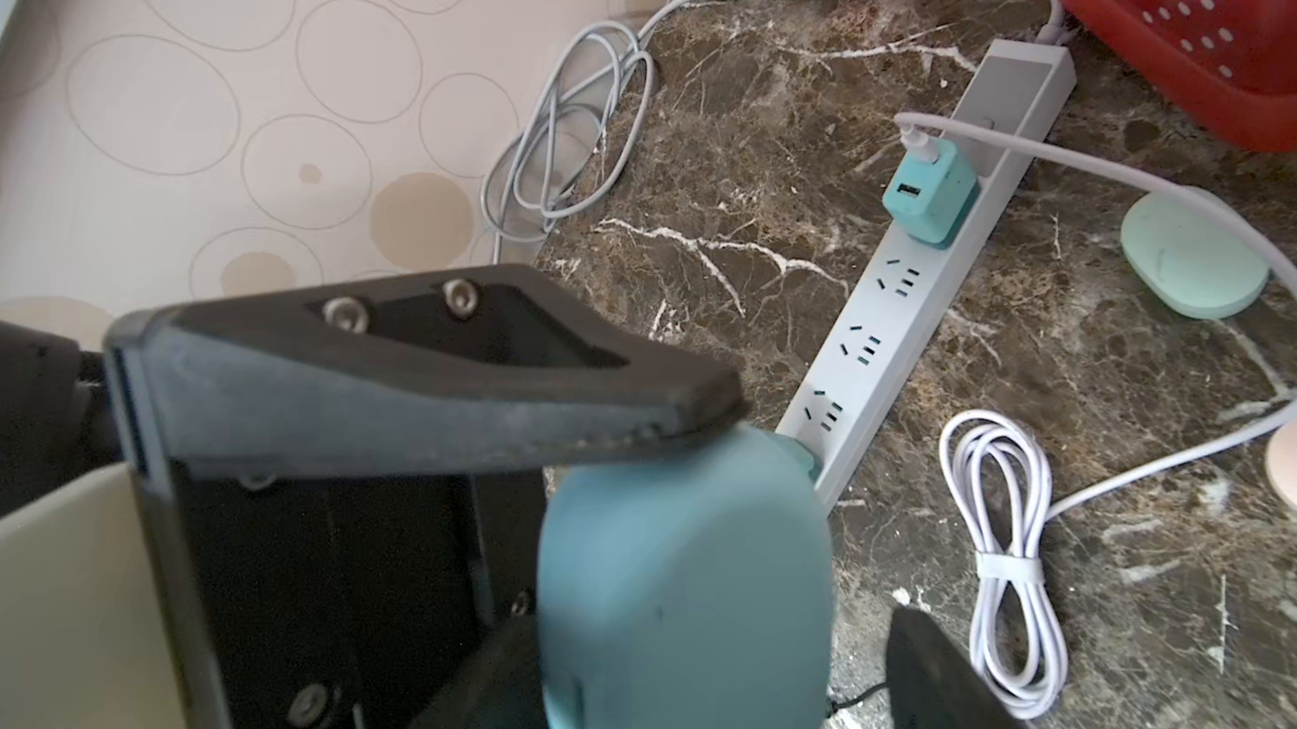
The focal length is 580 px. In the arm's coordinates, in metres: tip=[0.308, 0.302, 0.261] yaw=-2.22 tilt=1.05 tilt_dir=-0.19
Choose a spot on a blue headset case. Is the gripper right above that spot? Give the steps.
Blue headset case: pixel (685, 625)
Going straight down, the gripper lands at: (1036, 617)
Offset right in the picture ≈ 0.011 m (measured parallel to the ground, though from here the point appears left of the landing spot)
Offset up in the picture ≈ 0.003 m
Picture right, in the arm's axes = (cos(yaw), sin(yaw)) = (cos(-2.22), sin(-2.22)) = (-0.605, -0.797)
Picture up, in the arm's axes = (-sin(yaw), cos(yaw)) = (0.797, -0.605)
Move = offset right × picture right + offset up × picture up = 0.011 × (-0.605, -0.797) + 0.003 × (0.797, -0.605) = (-0.004, -0.011) m
Goal = tip + move = (0.308, 0.302) + (-0.004, -0.011) = (0.304, 0.291) m
Length of the move = √((-0.004)² + (-0.011)²) = 0.012 m
Lined up (within 0.02 m)? 0.012 < 0.02, so yes
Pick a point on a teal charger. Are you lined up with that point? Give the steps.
Teal charger: pixel (932, 194)
Going straight down, the gripper lands at: (1036, 617)
Offset right in the picture ≈ 0.002 m
Offset up in the picture ≈ 0.177 m
Picture right, in the arm's axes = (cos(yaw), sin(yaw)) = (cos(-2.22), sin(-2.22)) = (-0.605, -0.797)
Picture up, in the arm's axes = (-sin(yaw), cos(yaw)) = (0.797, -0.605)
Move = offset right × picture right + offset up × picture up = 0.002 × (-0.605, -0.797) + 0.177 × (0.797, -0.605) = (0.140, -0.109) m
Goal = tip + move = (0.308, 0.302) + (0.140, -0.109) = (0.448, 0.193) m
Length of the move = √(0.140² + (-0.109)²) = 0.177 m
Lined up (within 0.02 m)? 0.177 ≥ 0.02, so no
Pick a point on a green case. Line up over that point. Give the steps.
Green case: pixel (1191, 257)
Going straight down, the gripper lands at: (1036, 617)
Offset right in the picture ≈ 0.092 m
Offset up in the picture ≈ 0.135 m
Picture right, in the arm's axes = (cos(yaw), sin(yaw)) = (cos(-2.22), sin(-2.22)) = (-0.605, -0.797)
Picture up, in the arm's axes = (-sin(yaw), cos(yaw)) = (0.797, -0.605)
Move = offset right × picture right + offset up × picture up = 0.092 × (-0.605, -0.797) + 0.135 × (0.797, -0.605) = (0.052, -0.155) m
Goal = tip + move = (0.308, 0.302) + (0.052, -0.155) = (0.360, 0.147) m
Length of the move = √(0.052² + (-0.155)²) = 0.163 m
Lined up to begin with (within 0.02 m)? 0.163 ≥ 0.02, so no
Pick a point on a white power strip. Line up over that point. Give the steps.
White power strip: pixel (949, 257)
Going straight down, the gripper lands at: (1036, 617)
Offset right in the picture ≈ -0.006 m
Offset up in the picture ≈ 0.166 m
Picture right, in the arm's axes = (cos(yaw), sin(yaw)) = (cos(-2.22), sin(-2.22)) = (-0.605, -0.797)
Picture up, in the arm's axes = (-sin(yaw), cos(yaw)) = (0.797, -0.605)
Move = offset right × picture right + offset up × picture up = -0.006 × (-0.605, -0.797) + 0.166 × (0.797, -0.605) = (0.136, -0.096) m
Goal = tip + move = (0.308, 0.302) + (0.136, -0.096) = (0.444, 0.206) m
Length of the move = √(0.136² + (-0.096)²) = 0.166 m
Lined up to begin with (within 0.02 m)? 0.166 ≥ 0.02, so no
